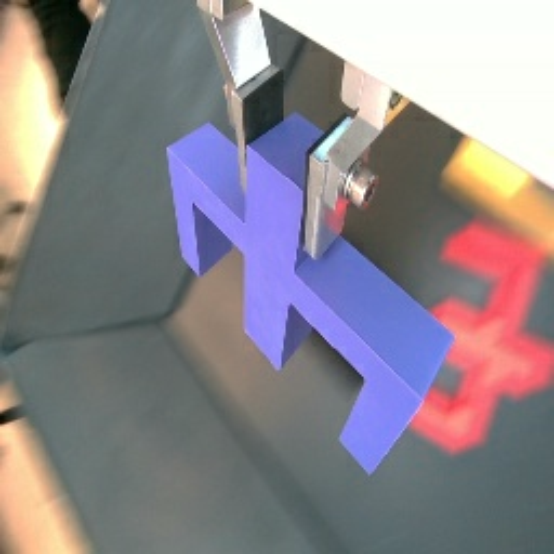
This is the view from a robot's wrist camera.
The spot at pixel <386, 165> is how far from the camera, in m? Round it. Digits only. 0.40
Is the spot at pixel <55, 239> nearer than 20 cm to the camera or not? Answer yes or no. No.
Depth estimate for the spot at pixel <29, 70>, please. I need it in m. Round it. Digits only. 0.73
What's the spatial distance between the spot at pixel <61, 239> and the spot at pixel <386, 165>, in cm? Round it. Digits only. 42
